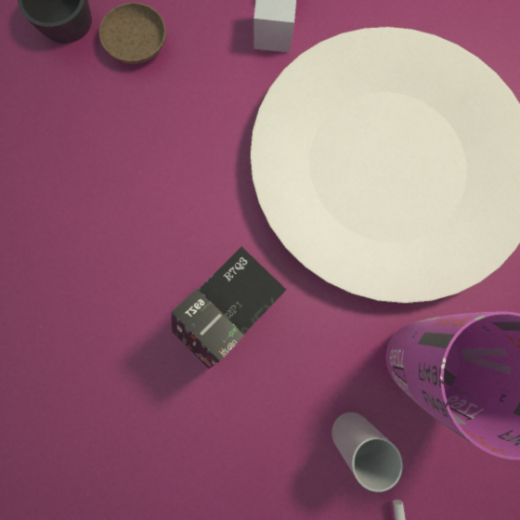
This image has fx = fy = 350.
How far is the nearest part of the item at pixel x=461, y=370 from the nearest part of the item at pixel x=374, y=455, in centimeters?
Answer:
approx. 3.2 cm
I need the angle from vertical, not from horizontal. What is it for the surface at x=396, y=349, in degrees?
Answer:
approx. 7°
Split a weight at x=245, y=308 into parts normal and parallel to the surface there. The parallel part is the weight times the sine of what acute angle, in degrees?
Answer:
approx. 0°
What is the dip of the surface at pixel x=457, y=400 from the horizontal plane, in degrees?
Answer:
approx. 82°
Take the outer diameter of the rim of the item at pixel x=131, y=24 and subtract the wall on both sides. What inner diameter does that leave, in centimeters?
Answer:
approx. 5.8 cm
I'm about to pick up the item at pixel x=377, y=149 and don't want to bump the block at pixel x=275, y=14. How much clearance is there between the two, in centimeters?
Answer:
approx. 2.0 cm
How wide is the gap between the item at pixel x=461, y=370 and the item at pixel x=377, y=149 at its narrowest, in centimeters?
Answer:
approx. 1.5 cm
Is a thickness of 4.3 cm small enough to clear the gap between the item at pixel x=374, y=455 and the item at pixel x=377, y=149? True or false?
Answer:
true
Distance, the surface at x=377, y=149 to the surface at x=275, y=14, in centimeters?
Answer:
approx. 14.9 cm
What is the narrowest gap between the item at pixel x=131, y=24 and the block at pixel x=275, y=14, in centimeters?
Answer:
approx. 8.2 cm
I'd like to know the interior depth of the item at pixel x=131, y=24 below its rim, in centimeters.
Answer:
approx. 0.9 cm
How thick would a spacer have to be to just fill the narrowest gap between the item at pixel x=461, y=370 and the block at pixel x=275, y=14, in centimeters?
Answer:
approx. 27.2 cm
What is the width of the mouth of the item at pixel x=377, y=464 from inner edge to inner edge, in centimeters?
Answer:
approx. 3.1 cm
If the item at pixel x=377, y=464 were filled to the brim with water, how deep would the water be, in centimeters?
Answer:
approx. 5.1 cm
